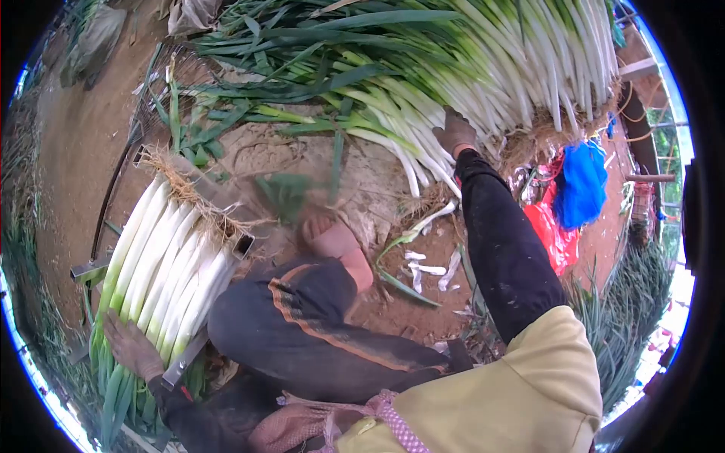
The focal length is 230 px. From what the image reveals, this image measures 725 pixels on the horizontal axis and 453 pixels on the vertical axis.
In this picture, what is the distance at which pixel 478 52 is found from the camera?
39.1cm

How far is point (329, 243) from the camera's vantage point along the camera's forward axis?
1.952 ft

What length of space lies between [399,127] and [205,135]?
0.566 metres

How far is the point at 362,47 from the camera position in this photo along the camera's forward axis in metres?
0.452

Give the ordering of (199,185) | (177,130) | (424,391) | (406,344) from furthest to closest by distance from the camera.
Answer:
(177,130) > (199,185) > (406,344) > (424,391)

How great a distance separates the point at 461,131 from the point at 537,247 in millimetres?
304

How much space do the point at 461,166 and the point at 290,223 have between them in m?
0.466

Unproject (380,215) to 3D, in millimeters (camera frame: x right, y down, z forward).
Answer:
(94, -7, 650)

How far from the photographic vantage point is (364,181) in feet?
2.104

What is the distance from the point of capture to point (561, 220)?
2.189 feet

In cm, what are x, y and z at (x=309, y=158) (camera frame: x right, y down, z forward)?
(-10.8, -16.9, 63.8)

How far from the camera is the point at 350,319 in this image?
0.683 metres

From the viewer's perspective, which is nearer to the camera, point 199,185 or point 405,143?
point 199,185

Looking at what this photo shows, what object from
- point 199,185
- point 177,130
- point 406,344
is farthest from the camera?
point 177,130

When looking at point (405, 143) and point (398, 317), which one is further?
point (398, 317)

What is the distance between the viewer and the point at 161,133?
0.603 metres

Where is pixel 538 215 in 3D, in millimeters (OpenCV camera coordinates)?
(625, -6, 568)

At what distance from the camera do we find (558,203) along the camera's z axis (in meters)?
0.650

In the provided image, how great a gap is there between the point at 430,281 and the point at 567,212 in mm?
709

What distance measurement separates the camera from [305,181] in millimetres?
646

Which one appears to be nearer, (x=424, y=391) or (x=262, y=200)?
(x=424, y=391)

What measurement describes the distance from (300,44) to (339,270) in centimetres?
53.9

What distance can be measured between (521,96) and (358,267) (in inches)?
24.65
